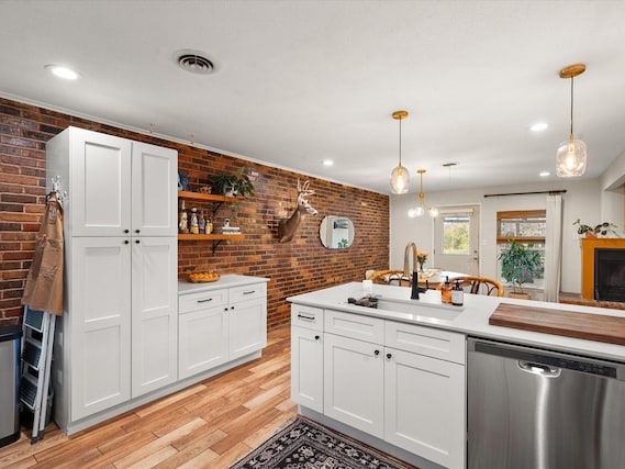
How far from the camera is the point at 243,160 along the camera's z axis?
3.99 meters

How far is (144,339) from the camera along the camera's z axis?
2.56m

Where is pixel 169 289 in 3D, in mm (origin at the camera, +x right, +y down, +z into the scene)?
(-1198, 462, 2722)

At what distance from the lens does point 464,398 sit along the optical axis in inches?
65.7

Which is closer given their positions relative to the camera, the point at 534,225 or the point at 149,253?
the point at 149,253

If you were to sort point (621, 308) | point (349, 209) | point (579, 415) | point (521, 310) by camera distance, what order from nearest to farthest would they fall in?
point (579, 415) < point (521, 310) < point (621, 308) < point (349, 209)

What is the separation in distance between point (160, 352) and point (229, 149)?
2.21 metres

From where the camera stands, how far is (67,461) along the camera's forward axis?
1.97 meters

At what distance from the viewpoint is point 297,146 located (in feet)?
11.7

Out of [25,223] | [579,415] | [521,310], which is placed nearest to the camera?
[579,415]

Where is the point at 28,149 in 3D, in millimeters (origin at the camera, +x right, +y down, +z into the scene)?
(-2076, -617, 2383)

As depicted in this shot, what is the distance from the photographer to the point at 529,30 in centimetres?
149

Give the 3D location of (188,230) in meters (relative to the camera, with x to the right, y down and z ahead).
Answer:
(-1.26, -0.04, 3.28)

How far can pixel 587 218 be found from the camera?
18.4ft

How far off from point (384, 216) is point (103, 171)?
5.89 m

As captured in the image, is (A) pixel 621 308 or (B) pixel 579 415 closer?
(B) pixel 579 415

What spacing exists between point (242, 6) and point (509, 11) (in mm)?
1143

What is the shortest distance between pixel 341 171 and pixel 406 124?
6.96 feet

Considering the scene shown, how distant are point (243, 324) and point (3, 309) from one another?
1.82 m

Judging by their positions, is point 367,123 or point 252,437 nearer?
point 252,437

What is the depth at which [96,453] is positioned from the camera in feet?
6.73

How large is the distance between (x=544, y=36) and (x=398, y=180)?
124cm

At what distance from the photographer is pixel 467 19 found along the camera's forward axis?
1.43 meters
